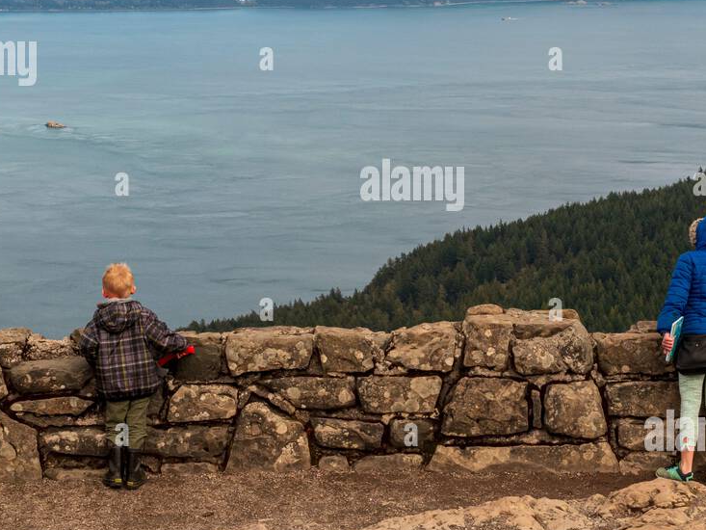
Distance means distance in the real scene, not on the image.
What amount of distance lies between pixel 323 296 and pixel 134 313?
62370mm

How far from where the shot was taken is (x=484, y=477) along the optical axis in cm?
895

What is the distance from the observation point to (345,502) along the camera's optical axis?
8.50 m

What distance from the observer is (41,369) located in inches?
355

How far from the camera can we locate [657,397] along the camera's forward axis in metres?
8.98

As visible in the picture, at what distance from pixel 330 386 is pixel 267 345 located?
0.52m

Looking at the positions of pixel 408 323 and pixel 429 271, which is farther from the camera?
pixel 429 271

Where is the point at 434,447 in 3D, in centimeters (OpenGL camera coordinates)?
(56, -126, -909)

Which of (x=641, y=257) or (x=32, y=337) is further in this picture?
(x=641, y=257)

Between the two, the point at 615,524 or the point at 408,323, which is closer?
the point at 615,524

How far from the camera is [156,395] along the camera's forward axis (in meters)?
9.12

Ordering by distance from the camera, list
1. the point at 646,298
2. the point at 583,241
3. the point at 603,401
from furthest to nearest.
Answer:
the point at 583,241
the point at 646,298
the point at 603,401

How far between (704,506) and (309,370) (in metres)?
2.81

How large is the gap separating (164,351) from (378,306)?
4952 centimetres

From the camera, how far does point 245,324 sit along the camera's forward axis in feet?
197

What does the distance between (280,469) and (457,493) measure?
1.24 m

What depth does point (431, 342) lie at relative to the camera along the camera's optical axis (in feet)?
29.8

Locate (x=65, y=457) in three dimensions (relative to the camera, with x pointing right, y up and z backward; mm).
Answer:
(-1944, -1297, -9048)

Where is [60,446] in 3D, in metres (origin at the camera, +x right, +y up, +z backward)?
(-1.98, -1.23, -9.05)

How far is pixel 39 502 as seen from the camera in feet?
28.1

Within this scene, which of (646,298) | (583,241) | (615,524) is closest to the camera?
(615,524)

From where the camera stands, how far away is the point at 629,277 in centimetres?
5584

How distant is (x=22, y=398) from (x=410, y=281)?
181ft
